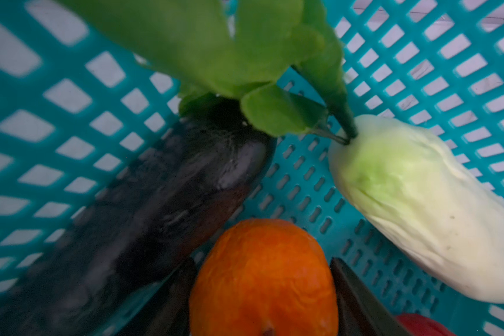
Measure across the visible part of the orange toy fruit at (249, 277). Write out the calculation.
Physical size ≈ 5.3 cm
Edges: (197, 277), (332, 277)
Apparent size = 332 - 197 = 135 px
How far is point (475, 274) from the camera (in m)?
0.092
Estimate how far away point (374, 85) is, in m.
0.113
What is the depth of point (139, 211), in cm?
6.8
